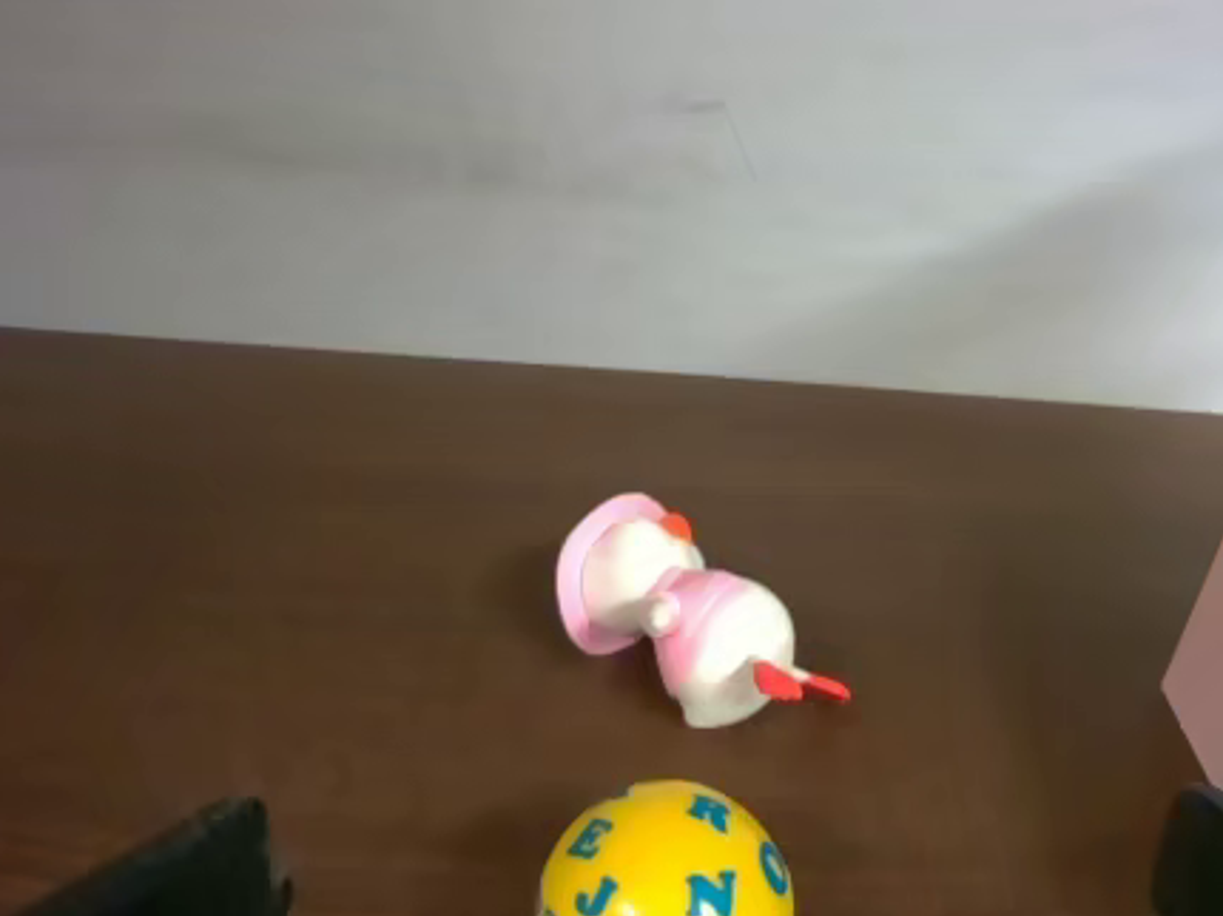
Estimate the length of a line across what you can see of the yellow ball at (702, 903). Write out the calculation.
Real span ≈ 6.5 cm
Edges: (538, 903), (792, 903)
Span in pixels = 792 - 538 = 254 px
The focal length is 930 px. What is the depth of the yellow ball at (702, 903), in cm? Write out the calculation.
Distance from the camera = focal length · real span / span in pixels = 930 · 6.5 / 254 = 23.8 cm
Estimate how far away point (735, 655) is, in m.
0.328
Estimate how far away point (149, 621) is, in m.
0.371
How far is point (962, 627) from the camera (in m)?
0.407
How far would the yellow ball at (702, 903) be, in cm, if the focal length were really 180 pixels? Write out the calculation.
Distance from the camera = focal length · real span / span in pixels = 180 · 6.5 / 254 = 4.6 cm
